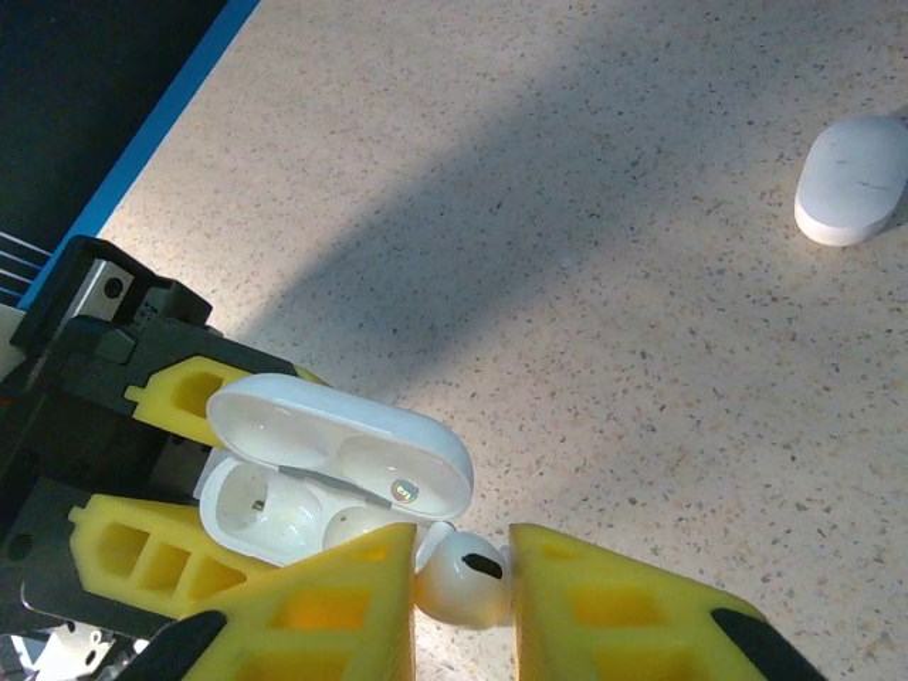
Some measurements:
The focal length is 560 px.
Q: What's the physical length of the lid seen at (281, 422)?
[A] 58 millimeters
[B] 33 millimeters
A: [A] 58 millimeters
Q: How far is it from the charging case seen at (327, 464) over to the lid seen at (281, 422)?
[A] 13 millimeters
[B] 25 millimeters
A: [A] 13 millimeters
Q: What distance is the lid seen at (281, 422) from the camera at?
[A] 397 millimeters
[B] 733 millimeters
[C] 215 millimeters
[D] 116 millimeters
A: [D] 116 millimeters
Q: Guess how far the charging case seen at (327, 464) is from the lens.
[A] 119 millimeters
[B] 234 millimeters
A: [A] 119 millimeters
